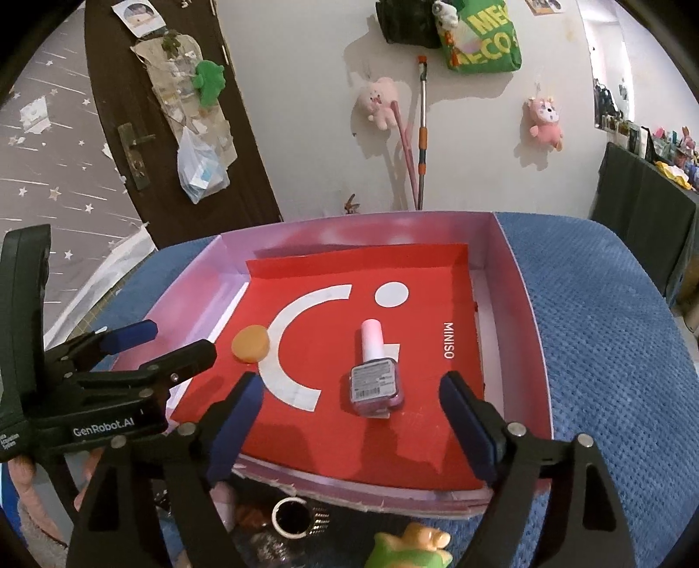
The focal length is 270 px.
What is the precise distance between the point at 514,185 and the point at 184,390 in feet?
4.67

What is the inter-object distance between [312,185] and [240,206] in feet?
1.33

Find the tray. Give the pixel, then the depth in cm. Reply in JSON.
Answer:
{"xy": [520, 306], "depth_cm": 14.1}

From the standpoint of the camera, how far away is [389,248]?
0.26 meters

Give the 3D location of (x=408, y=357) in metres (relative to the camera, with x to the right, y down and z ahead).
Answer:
(0.045, 0.041, 0.201)

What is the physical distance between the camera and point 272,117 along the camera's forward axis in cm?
106.9

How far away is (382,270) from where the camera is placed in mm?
276

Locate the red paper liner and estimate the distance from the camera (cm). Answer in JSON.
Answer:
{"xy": [428, 306], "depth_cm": 23.1}

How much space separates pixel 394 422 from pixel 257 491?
10.8 cm

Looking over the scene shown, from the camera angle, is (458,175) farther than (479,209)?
No

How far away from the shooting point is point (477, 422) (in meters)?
0.07

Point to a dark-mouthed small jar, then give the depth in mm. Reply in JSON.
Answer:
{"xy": [292, 518], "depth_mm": 110}

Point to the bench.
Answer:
(611, 328)

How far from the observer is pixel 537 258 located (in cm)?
25.1

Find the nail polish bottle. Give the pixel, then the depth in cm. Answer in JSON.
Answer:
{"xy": [375, 376], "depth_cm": 17.3}

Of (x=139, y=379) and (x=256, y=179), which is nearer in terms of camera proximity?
(x=139, y=379)

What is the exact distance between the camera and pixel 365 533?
0.377 ft

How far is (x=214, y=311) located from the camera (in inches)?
11.79

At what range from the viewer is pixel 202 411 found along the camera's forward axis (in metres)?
0.20

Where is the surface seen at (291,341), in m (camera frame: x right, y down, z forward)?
(-0.054, 0.035, 0.240)

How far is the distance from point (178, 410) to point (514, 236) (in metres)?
0.42

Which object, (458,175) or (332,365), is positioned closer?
(332,365)
